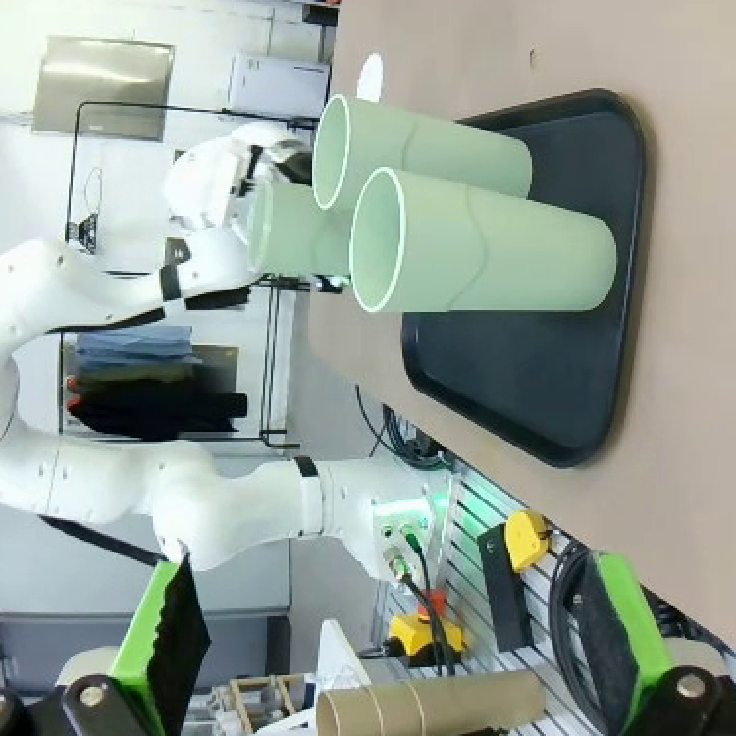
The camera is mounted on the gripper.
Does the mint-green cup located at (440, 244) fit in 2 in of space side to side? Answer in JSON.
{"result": false}
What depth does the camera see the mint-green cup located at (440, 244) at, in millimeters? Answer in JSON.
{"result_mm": 387}
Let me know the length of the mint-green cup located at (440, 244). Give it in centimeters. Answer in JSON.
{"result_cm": 17.1}
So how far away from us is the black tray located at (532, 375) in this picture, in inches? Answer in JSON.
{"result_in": 21.1}
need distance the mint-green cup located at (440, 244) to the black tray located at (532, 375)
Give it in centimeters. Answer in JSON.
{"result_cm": 18.7}
